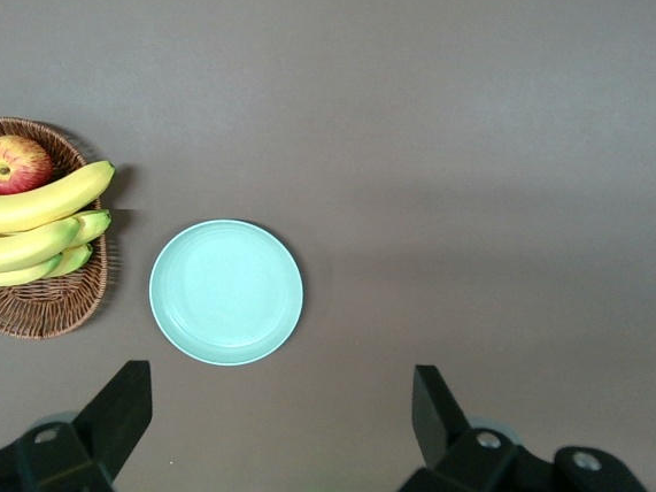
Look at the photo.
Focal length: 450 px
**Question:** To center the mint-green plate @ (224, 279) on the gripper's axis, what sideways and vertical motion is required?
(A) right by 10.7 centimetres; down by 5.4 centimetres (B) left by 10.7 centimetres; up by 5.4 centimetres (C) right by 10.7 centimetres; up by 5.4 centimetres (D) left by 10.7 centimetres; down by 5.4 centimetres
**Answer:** D

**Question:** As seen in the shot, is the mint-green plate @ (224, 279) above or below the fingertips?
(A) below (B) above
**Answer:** B

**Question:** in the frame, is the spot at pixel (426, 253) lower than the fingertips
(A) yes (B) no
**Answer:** B

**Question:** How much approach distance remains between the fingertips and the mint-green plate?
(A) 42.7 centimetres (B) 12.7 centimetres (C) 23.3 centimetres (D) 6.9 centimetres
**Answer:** A

